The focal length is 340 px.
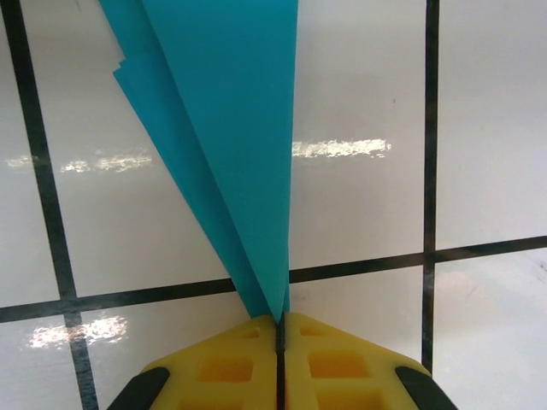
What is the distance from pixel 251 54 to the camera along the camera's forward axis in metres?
0.078

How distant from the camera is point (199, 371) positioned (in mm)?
65

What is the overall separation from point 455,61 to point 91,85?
0.308 ft

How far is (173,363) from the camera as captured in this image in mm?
66

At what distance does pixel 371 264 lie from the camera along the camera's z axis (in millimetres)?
98

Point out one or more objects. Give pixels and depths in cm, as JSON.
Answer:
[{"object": "paper", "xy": [231, 102], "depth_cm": 7.8}]

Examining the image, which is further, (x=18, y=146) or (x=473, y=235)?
(x=473, y=235)

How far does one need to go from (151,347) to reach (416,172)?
88mm

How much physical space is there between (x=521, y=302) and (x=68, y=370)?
0.138 meters

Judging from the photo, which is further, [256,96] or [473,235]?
[473,235]

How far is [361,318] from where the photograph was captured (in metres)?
0.101

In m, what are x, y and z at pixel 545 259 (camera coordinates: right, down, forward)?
(0.089, 0.016, 0.109)

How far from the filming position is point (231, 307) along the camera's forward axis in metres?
0.093

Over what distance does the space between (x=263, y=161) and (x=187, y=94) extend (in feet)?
0.076

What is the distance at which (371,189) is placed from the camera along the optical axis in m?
0.094

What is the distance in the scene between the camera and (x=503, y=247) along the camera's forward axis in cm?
10.5

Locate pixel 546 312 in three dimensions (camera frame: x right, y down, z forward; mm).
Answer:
(92, 35, 113)

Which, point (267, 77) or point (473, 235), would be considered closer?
point (267, 77)
